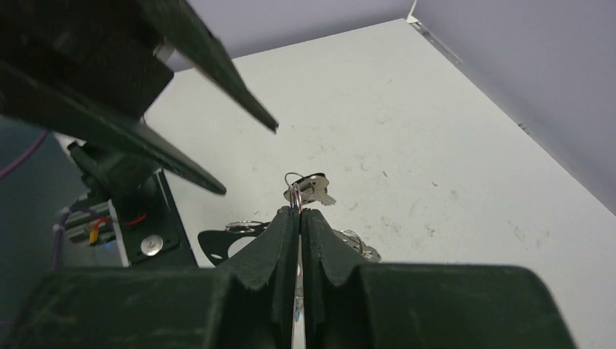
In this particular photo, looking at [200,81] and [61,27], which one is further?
[200,81]

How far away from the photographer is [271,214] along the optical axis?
503 mm

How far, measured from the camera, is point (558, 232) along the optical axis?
0.549 meters

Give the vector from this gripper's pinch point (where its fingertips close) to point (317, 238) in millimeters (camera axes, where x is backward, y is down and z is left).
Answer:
(49, 2, -7)

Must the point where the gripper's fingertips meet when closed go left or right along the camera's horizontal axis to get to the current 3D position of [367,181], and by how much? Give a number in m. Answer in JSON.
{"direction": "right", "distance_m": 0.111}

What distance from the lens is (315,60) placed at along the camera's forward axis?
72.3cm

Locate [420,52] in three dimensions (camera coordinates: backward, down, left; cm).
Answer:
(-78.8, -30.4, -28.9)

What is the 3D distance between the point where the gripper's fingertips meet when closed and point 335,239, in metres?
0.052

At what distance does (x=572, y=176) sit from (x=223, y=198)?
683mm

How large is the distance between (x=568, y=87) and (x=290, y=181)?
1.891 ft

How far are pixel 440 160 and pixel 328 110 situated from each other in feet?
0.783

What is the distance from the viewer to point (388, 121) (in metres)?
0.646

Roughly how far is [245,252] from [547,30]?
0.775 m

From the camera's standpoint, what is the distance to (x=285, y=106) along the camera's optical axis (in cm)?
63.4

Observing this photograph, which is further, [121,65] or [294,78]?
[294,78]

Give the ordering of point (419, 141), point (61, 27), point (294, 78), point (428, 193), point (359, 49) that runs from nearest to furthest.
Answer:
point (61, 27), point (428, 193), point (419, 141), point (294, 78), point (359, 49)

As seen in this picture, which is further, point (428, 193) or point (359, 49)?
point (359, 49)

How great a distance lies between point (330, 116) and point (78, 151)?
42.3cm

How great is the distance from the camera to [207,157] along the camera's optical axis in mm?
547

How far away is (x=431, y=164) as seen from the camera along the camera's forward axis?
597 mm

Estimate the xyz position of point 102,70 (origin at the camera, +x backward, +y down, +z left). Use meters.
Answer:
(-0.158, -0.052, 0.103)

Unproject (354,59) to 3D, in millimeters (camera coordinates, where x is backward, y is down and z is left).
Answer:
(-740, -268, -115)

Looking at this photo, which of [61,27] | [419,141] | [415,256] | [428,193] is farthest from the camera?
[419,141]

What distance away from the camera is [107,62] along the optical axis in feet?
0.516

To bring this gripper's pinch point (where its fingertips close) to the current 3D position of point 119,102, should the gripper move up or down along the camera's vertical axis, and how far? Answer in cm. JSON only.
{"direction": "up", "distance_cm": 5.8}

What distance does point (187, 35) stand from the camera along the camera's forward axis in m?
0.143

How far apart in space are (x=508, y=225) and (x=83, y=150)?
0.646 metres
